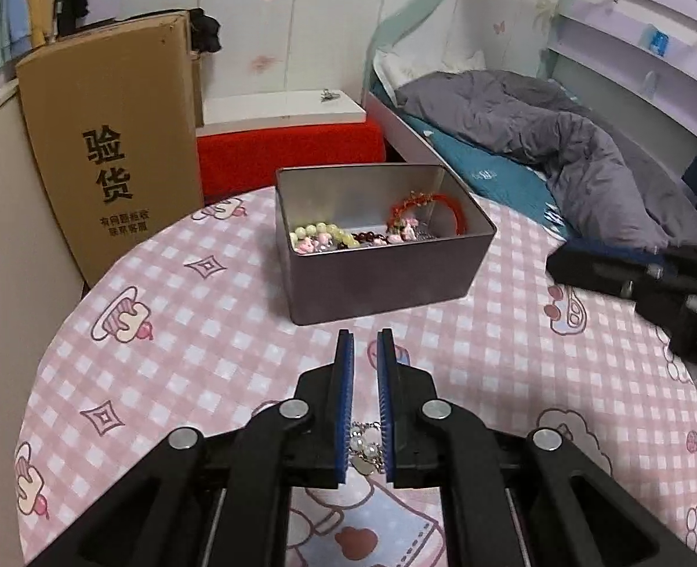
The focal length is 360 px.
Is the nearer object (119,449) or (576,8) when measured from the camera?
(119,449)

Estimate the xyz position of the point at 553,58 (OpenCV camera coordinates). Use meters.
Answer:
(1.253, -1.351, 1.611)

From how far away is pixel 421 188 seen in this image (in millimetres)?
303

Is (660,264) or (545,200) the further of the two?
(545,200)

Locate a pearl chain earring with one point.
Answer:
(366, 447)

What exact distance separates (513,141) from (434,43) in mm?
787

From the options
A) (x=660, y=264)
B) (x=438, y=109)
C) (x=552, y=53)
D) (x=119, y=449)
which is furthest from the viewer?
(x=552, y=53)

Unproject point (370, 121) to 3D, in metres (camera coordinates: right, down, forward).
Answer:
(0.087, -0.653, 1.348)

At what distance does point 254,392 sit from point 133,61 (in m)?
0.772

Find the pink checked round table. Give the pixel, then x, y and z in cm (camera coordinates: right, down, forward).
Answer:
(189, 358), at (-10.5, 5.1, 21.9)

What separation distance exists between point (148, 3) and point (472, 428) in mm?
1585

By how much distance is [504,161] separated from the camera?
43.11 inches

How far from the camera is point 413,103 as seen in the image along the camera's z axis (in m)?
1.242

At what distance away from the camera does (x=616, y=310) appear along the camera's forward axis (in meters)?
0.288

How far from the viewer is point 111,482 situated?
152mm

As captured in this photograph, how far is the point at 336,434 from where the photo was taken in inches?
3.09

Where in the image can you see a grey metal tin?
(392, 273)

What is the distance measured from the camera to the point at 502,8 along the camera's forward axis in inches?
52.68

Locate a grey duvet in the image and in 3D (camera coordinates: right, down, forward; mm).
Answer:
(553, 141), at (674, -454, 974)

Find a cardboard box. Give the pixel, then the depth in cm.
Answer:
(113, 136), 68.0 cm

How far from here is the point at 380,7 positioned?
123.2 cm

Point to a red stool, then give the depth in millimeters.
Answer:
(287, 152), 1281 millimeters

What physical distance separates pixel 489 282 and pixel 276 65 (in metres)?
1.448
